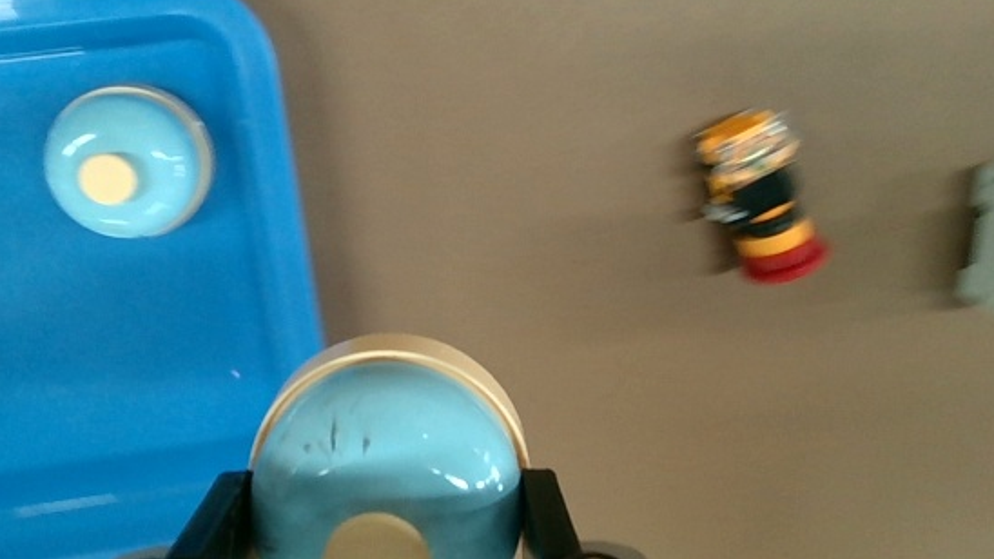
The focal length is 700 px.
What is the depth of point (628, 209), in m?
0.339
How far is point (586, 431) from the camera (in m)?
0.377
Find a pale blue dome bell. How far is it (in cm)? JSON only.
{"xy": [387, 505], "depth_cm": 13.0}
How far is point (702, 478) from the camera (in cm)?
39.7
